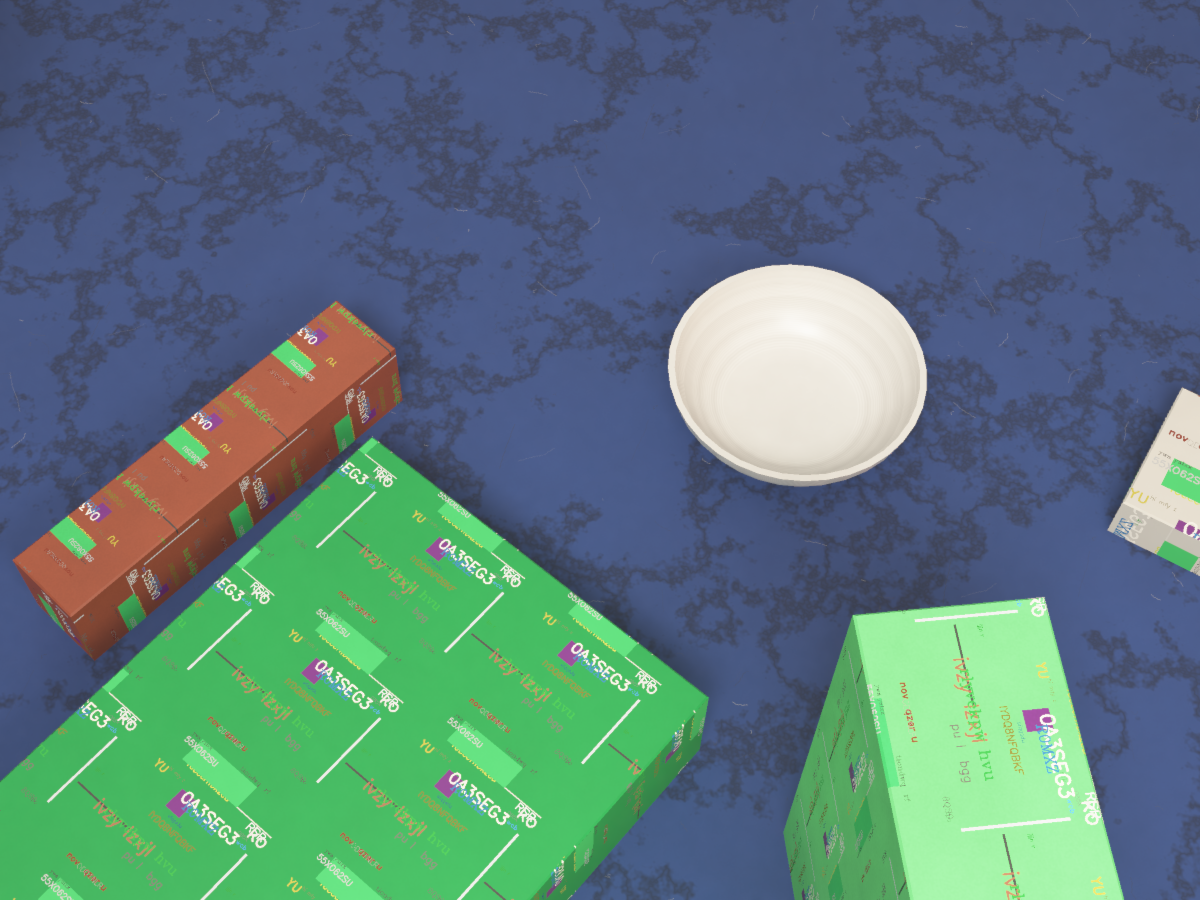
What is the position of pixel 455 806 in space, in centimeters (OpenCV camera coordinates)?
(-5.5, 13.5, 67.6)

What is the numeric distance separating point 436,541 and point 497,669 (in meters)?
0.063

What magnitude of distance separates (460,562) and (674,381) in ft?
0.459

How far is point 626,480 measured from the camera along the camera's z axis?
2.678 ft

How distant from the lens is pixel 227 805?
675 millimetres

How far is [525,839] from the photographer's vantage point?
67.0cm

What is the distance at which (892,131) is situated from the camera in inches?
36.45

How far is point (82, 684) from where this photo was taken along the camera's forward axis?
29.93 inches

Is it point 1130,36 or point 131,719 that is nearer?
point 131,719

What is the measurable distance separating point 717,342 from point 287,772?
293 millimetres

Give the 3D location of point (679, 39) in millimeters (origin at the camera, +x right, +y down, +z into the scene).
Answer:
(43, -219, 956)

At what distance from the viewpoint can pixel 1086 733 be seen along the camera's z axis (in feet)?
2.483

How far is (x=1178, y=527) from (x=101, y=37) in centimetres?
60.0

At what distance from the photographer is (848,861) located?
0.597 m

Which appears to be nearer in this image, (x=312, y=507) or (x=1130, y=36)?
(x=312, y=507)

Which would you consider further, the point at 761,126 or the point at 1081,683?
the point at 761,126

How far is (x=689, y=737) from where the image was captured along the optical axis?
718mm
